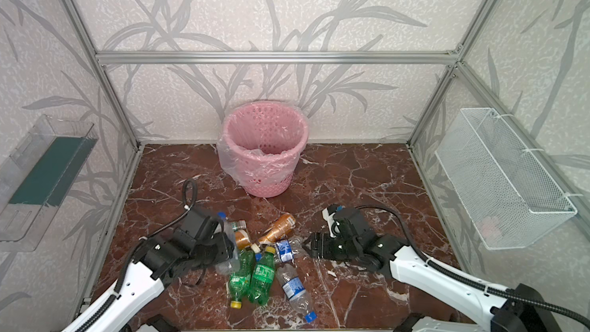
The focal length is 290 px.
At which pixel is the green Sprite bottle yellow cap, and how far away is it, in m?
(263, 271), 0.824 m
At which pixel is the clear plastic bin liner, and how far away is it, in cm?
(261, 143), 111.8 cm
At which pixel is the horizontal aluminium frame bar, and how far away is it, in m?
(101, 58), 0.963 m
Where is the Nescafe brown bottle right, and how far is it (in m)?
(281, 227), 0.929 m
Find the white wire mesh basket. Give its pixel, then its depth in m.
(508, 207), 0.782 m
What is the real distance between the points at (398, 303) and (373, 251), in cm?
35.0
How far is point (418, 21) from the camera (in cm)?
90.8
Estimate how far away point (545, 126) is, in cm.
70.6
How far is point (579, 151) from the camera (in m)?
0.628
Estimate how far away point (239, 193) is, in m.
1.079
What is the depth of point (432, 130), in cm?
115.8
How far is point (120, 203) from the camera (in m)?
1.078
